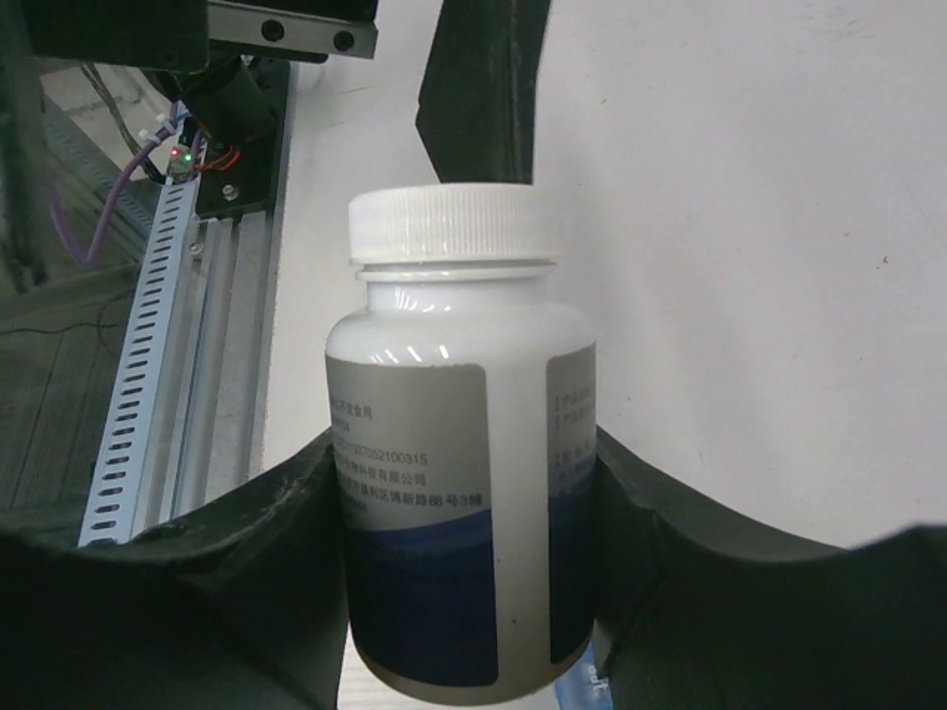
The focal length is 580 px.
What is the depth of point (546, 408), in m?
0.094
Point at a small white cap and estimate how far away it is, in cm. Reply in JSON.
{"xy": [465, 221], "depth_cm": 8.8}
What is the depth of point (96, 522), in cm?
37.6
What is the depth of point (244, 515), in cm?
8.4
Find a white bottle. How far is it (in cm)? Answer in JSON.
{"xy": [462, 376], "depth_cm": 8.8}
